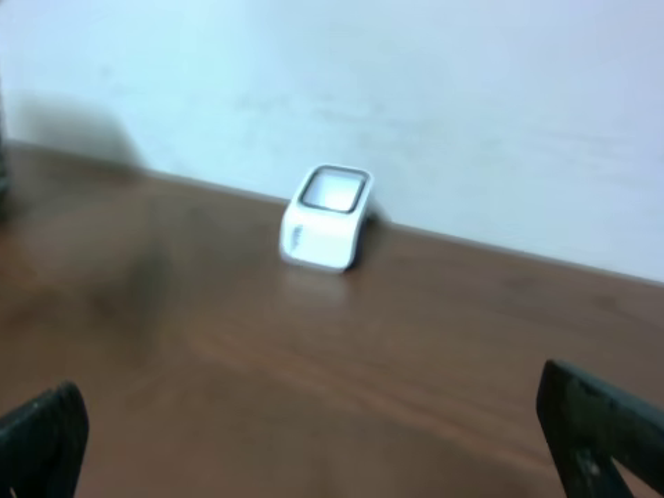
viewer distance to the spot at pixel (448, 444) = 33.1 centimetres
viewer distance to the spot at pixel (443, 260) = 56.8 centimetres
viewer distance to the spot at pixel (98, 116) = 78.2 centimetres
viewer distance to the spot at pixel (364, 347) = 41.5 centimetres
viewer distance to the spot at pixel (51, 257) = 50.8 centimetres
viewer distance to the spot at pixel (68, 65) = 76.1 centimetres
